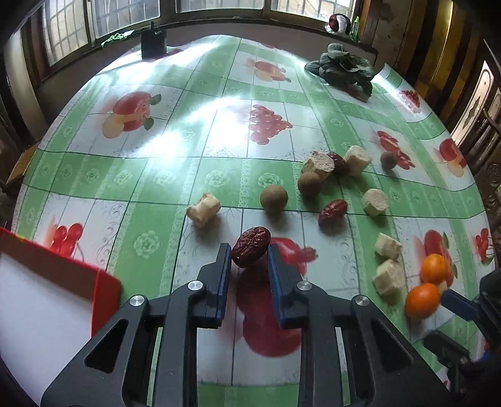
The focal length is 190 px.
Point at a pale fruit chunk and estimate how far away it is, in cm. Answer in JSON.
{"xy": [204, 209], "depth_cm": 13.3}
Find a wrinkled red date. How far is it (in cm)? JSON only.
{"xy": [251, 246], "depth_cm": 11.6}
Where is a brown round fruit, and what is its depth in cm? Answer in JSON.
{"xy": [273, 199], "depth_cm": 14.7}
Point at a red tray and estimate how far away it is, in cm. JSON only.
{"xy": [105, 293], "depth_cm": 9.0}
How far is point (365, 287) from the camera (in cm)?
12.4
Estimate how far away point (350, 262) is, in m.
0.137
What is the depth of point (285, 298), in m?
0.075
